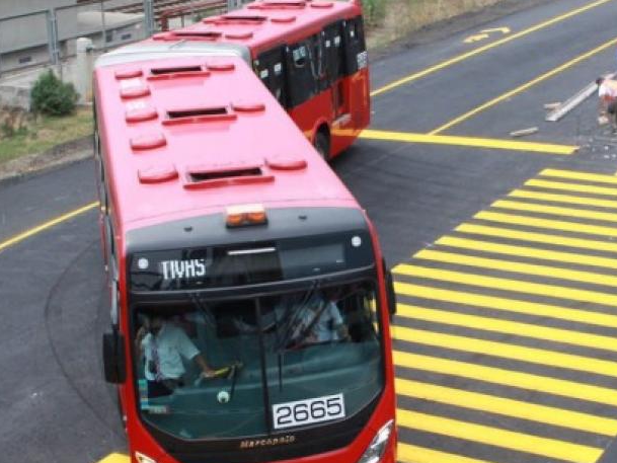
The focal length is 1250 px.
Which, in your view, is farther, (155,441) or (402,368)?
(402,368)

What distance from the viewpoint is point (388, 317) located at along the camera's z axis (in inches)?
426

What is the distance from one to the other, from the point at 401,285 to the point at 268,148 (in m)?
5.85

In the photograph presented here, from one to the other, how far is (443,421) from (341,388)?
3410mm

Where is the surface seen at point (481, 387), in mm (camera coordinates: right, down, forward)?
(2037, 1840, 14637)

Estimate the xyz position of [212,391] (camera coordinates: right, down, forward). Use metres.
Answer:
(-0.79, 1.33, 10.51)

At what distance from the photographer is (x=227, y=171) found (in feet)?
38.5

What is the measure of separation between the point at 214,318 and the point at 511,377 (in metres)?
5.56

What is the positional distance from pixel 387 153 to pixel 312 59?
10.4 ft

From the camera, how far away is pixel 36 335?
16.8 m

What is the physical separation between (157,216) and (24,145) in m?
17.8

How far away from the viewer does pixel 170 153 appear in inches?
506

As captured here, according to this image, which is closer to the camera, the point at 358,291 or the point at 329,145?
the point at 358,291

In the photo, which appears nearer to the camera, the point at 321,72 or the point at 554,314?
the point at 554,314

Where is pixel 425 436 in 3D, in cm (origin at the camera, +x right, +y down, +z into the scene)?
(126, 221, 1347)

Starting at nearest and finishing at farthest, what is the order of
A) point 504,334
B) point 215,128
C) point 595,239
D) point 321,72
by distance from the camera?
point 215,128 → point 504,334 → point 595,239 → point 321,72

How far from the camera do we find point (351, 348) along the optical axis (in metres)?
10.7

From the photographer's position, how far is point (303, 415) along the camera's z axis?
1059 cm

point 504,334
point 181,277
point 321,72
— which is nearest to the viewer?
point 181,277

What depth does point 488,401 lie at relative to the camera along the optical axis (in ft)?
46.7

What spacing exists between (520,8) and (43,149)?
2193 centimetres

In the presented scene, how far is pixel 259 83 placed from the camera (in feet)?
53.7

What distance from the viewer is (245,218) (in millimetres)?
10534
